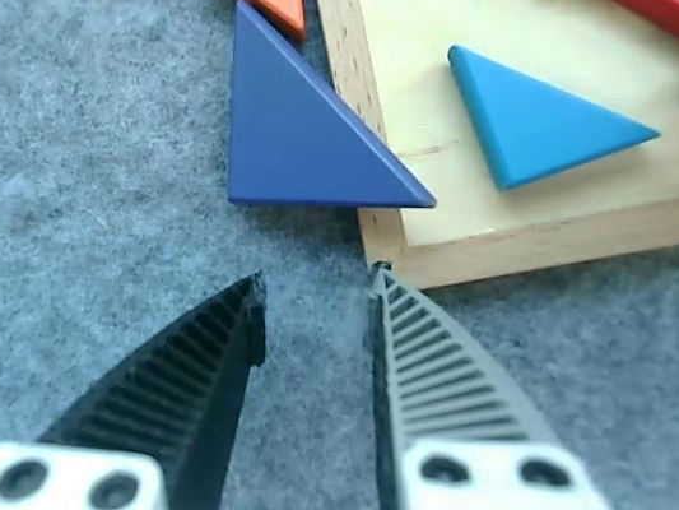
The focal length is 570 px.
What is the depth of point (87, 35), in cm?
14.6
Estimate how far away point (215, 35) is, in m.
0.14
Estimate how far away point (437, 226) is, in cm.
13.2
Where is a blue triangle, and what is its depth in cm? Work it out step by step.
Pixel: (538, 130)
Endpoints: (514, 187), (556, 88)
Size in pixels = √((556 − 514)² + (187 − 88)²) = 108 px
True size ≈ 2.3 cm
Distance = focal length × true size / size in pixels = 570 × 2.3 / 108 = 12.1 cm
